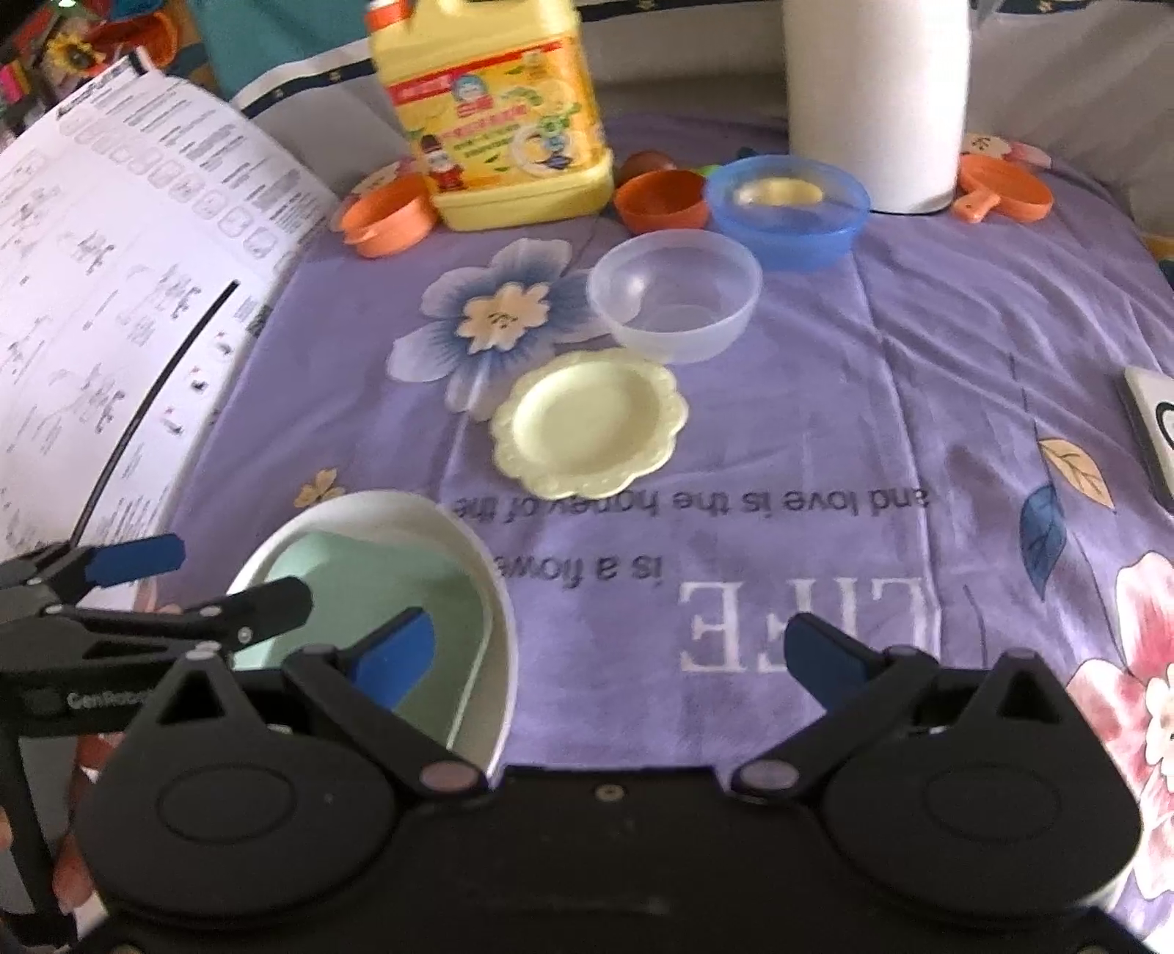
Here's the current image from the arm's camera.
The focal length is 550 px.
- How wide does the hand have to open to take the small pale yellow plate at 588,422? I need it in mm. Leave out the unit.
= 101
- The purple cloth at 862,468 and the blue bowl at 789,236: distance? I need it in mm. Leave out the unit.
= 139
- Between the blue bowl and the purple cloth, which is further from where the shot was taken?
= blue bowl
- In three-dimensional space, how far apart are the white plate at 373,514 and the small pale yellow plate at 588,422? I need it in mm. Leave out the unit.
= 121
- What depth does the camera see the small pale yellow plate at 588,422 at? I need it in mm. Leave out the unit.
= 283
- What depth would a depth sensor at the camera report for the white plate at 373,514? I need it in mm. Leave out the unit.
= 259
